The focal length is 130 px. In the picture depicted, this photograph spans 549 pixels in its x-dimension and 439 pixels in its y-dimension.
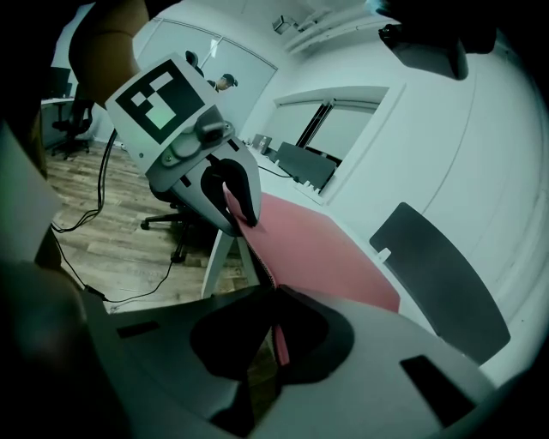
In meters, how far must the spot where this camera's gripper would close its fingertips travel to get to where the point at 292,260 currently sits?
0.064

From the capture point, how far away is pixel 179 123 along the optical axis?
0.255 ft

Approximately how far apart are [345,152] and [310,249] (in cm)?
110.7

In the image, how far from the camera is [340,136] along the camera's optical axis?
0.986 m

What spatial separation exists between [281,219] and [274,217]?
0.020m

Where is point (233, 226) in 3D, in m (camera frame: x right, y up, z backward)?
(-0.048, -0.008, -0.152)

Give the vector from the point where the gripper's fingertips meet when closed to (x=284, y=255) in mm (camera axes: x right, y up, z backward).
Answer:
(21, 8, -57)

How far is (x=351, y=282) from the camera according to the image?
0.189 meters

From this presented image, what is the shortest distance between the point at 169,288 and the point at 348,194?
1.208m

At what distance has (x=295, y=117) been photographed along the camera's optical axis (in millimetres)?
1493

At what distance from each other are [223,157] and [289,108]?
2284 millimetres

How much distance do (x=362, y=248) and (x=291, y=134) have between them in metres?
1.633

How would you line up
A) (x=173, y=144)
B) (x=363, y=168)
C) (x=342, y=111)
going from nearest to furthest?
(x=173, y=144)
(x=363, y=168)
(x=342, y=111)

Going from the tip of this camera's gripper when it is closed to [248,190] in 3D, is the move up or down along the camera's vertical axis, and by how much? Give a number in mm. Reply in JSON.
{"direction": "up", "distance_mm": 90}

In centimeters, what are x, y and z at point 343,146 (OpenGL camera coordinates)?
(60.9, 64.7, -96.2)

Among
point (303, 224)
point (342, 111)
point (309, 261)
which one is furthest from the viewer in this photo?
point (342, 111)

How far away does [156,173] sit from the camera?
9.6 centimetres

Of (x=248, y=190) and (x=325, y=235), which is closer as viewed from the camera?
(x=248, y=190)

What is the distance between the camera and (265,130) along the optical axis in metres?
2.075

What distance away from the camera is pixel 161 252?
2.352 ft

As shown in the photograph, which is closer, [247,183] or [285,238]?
[247,183]

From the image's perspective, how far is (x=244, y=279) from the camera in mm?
958

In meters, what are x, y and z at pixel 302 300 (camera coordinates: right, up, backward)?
(0.019, -0.053, -0.077)

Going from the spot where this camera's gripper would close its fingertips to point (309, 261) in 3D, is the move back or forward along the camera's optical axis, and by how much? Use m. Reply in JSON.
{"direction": "forward", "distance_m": 0.076}

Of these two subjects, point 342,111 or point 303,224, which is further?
point 342,111

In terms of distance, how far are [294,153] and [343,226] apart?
79.0 centimetres

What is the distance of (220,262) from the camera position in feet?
1.604
